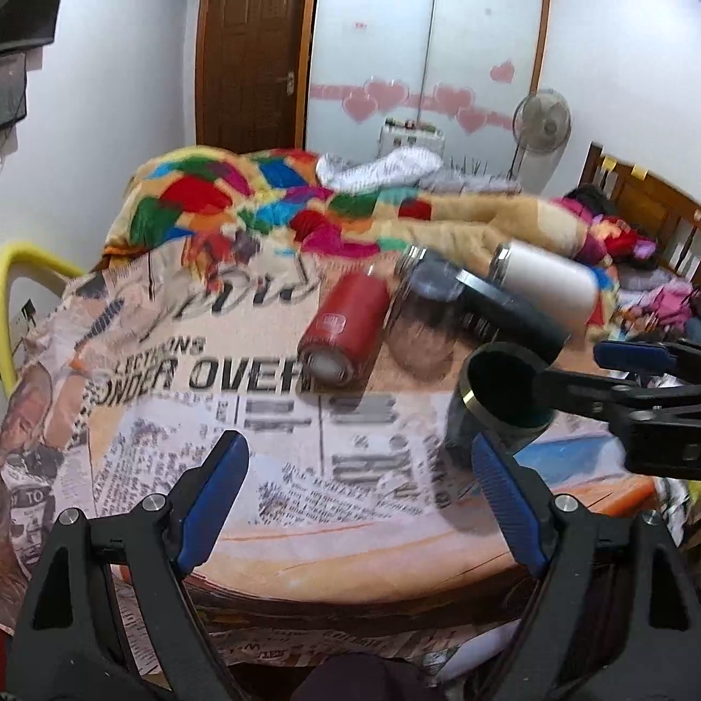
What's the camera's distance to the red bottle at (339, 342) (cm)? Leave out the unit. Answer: 26.2
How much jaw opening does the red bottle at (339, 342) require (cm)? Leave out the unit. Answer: 6.3
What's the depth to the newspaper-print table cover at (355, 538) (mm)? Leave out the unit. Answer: 208
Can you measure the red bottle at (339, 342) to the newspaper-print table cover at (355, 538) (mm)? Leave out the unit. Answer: 151
